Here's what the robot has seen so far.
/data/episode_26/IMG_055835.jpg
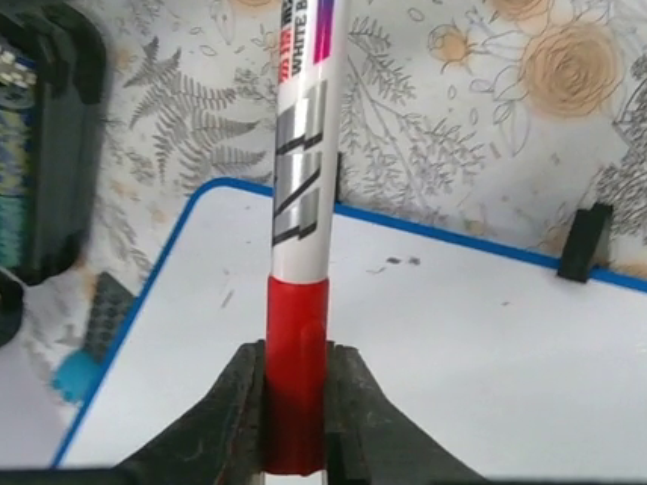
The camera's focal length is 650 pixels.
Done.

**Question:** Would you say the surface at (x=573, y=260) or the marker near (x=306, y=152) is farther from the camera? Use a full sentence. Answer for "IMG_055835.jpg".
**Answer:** Between the surface at (x=573, y=260) and the marker near (x=306, y=152), the greater distance from the camera belongs to the surface at (x=573, y=260).

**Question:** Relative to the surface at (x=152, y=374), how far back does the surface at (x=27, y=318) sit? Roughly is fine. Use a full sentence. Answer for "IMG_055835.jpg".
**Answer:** Compared with the surface at (x=152, y=374), the surface at (x=27, y=318) is farther from the lens by 0.29 meters.

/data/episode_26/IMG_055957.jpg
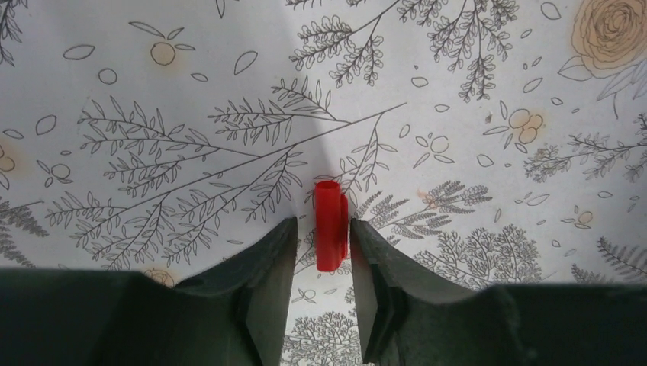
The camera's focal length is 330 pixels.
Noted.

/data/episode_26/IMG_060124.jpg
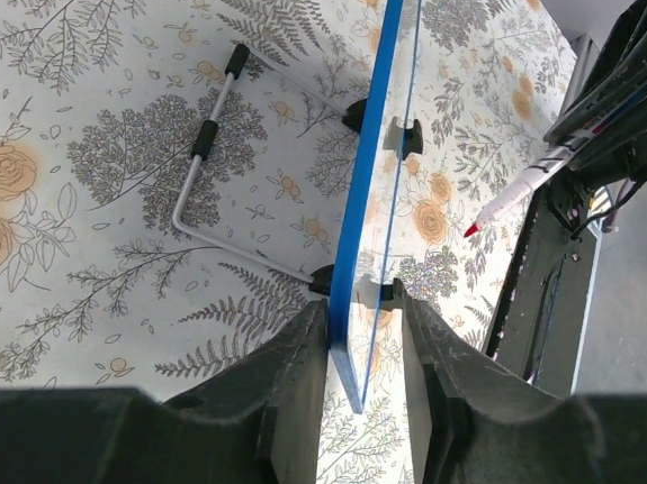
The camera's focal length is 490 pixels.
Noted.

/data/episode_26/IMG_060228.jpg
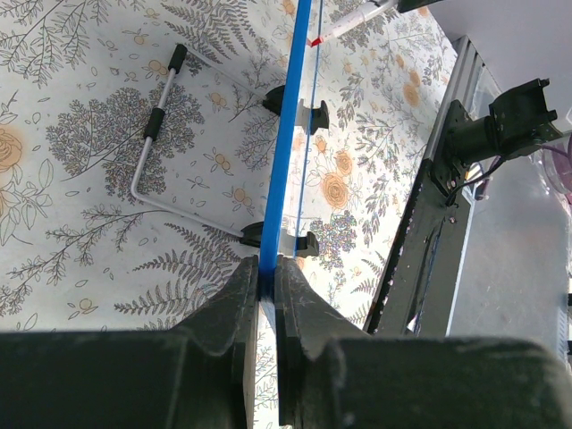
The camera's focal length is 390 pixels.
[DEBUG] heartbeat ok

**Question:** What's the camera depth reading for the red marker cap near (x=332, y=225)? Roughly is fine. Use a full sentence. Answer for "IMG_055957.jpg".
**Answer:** The red marker cap near (x=332, y=225) sits 0.14 meters from the camera.

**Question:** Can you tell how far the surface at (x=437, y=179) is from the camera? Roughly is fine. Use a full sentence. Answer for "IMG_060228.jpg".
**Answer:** From the lens, the surface at (x=437, y=179) is about 0.57 meters away.

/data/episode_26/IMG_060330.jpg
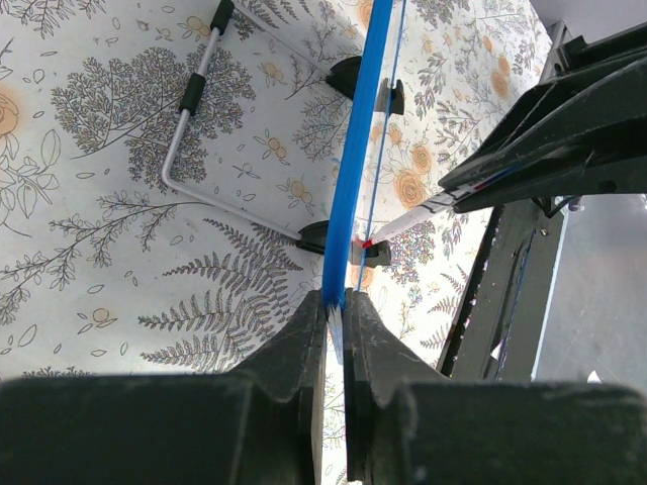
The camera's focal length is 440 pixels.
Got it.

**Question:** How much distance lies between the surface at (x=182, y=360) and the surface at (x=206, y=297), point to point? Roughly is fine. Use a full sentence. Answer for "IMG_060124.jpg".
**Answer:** The surface at (x=182, y=360) and the surface at (x=206, y=297) are 0.04 meters apart.

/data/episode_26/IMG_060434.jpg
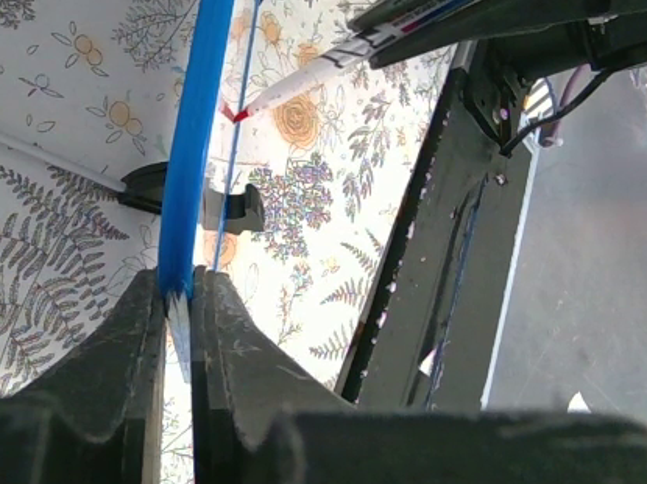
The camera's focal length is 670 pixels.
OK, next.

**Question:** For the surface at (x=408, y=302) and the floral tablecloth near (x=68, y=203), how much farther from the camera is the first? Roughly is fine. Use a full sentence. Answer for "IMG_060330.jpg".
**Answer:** Along the optical axis, the surface at (x=408, y=302) is offset behind the floral tablecloth near (x=68, y=203) by 0.14 meters.

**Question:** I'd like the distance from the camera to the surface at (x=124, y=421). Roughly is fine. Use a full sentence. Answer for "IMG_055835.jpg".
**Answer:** The z-distance from the camera to the surface at (x=124, y=421) is 0.33 meters.

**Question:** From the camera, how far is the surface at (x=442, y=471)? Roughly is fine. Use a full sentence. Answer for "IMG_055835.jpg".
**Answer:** From the lens, the surface at (x=442, y=471) is about 0.08 meters away.

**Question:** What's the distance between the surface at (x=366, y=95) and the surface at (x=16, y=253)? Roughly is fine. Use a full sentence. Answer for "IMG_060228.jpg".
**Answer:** In the real scene, the surface at (x=366, y=95) and the surface at (x=16, y=253) are separated by 0.44 meters, point to point.

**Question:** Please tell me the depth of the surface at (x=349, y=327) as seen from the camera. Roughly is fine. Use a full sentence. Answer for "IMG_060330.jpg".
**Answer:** The camera is separated from the surface at (x=349, y=327) by 0.10 meters.

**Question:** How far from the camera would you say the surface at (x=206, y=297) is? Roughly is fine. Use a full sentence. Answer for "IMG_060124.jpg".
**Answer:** The distance between the lens and the surface at (x=206, y=297) is 0.30 meters.

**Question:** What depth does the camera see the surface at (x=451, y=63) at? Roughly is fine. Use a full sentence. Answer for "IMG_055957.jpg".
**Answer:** The camera sees the surface at (x=451, y=63) at a depth of 0.13 meters.

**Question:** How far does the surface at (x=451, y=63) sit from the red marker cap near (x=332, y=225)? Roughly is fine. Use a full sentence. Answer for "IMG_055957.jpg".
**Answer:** The distance from the red marker cap near (x=332, y=225) to the surface at (x=451, y=63) is 0.08 meters.

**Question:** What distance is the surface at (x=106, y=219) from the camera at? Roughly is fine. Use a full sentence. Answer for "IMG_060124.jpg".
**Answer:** Seen from the camera, the surface at (x=106, y=219) lies at a depth of 0.28 meters.

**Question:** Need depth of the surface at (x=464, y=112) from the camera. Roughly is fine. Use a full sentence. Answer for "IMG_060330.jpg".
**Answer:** The surface at (x=464, y=112) has a depth from the camera of 0.49 meters.

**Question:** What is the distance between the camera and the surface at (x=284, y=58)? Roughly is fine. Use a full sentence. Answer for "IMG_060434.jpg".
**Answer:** From the lens, the surface at (x=284, y=58) is about 0.41 meters away.

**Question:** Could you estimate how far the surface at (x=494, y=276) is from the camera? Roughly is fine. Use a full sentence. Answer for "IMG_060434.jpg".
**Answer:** The surface at (x=494, y=276) is at a depth of 0.56 meters.

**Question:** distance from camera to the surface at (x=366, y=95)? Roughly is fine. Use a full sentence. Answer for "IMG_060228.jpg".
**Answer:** The depth of the surface at (x=366, y=95) is 0.52 meters.

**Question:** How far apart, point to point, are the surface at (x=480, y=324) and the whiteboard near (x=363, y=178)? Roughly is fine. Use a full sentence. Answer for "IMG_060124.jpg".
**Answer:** The straight-line distance between the surface at (x=480, y=324) and the whiteboard near (x=363, y=178) is 0.33 meters.

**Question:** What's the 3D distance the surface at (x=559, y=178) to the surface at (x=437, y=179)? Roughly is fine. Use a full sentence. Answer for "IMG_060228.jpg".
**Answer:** The Euclidean distance from the surface at (x=559, y=178) to the surface at (x=437, y=179) measures 0.54 meters.

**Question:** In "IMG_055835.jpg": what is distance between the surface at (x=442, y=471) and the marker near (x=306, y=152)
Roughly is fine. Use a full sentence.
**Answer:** A string stretched from the surface at (x=442, y=471) to the marker near (x=306, y=152) would measure 0.05 meters.

